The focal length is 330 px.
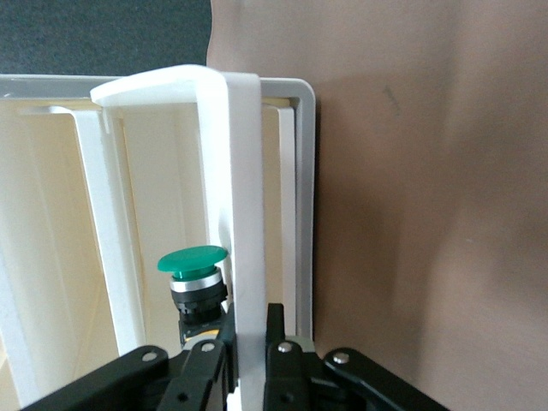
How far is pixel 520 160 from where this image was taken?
123mm

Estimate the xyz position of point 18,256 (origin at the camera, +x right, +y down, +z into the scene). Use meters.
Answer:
(-0.165, 0.030, 0.210)

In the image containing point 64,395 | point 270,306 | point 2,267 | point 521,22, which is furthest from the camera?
point 2,267

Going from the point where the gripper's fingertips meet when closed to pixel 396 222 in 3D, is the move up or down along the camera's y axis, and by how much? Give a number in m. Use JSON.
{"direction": "up", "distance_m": 0.055}

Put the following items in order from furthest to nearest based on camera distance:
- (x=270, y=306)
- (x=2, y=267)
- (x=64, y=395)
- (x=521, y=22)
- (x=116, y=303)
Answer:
(x=116, y=303) > (x=2, y=267) > (x=270, y=306) > (x=521, y=22) > (x=64, y=395)

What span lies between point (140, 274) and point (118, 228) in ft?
0.170

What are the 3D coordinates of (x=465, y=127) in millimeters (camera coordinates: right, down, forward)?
(81, -35, 142)

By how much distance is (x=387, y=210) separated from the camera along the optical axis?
19.4cm

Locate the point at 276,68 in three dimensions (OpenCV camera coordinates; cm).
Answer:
(0.0, -13.5, 31.9)

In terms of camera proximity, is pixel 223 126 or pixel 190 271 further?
pixel 190 271

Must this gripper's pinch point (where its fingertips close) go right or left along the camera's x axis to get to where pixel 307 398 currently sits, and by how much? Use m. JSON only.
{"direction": "right", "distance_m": 0.019}

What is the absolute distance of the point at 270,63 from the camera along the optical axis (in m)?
0.334

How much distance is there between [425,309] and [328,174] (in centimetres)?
11.8

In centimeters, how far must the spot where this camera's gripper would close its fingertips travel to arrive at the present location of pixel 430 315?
9.1

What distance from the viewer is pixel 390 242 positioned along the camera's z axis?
0.639 feet

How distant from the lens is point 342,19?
0.702ft

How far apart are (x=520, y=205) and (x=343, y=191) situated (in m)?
0.120

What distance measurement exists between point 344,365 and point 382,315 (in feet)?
0.373

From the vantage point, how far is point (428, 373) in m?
0.177

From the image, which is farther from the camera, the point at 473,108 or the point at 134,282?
the point at 134,282

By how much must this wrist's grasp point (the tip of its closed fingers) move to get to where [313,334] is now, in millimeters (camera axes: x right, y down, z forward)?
(44, 53, 140)

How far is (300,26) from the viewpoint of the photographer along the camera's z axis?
0.877ft

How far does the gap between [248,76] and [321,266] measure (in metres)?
0.195

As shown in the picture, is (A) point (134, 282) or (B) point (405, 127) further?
(A) point (134, 282)

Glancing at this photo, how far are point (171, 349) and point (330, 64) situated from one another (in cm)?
25.3

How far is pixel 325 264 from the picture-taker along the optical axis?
0.887ft

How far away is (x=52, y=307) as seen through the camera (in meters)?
0.256
